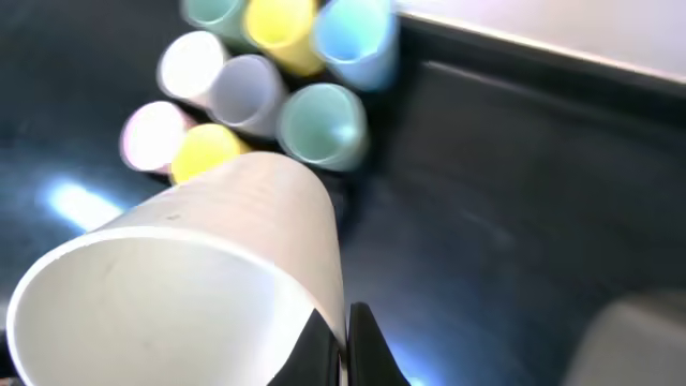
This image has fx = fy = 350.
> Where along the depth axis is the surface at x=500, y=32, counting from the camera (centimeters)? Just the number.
33.3
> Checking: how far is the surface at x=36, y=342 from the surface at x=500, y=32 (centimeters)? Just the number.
38.6
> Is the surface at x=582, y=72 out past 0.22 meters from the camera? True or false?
True
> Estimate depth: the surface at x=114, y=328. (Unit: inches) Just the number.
4.1
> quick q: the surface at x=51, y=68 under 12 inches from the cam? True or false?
False
